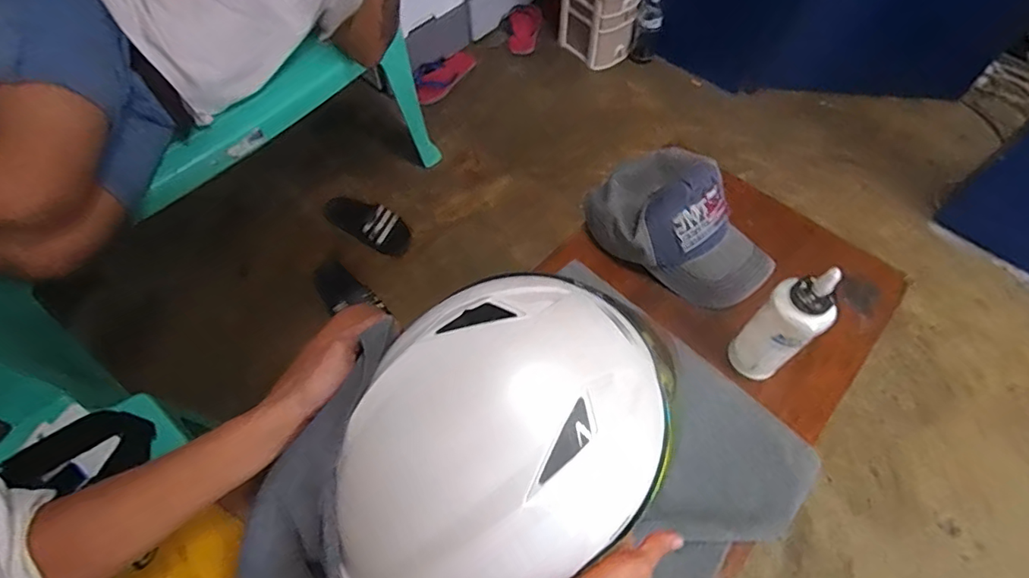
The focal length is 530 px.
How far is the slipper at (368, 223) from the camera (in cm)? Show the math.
Edges: (329, 200), (409, 245)
Physical size parallel to the image plane ≈ 24.0 cm
Apparent size = √((409 − 329)² + (245 − 200)²) = 92 px
Distance = focal length × physical size ÷ apparent size = 530 × 24.0 ÷ 92 = 138.3 cm
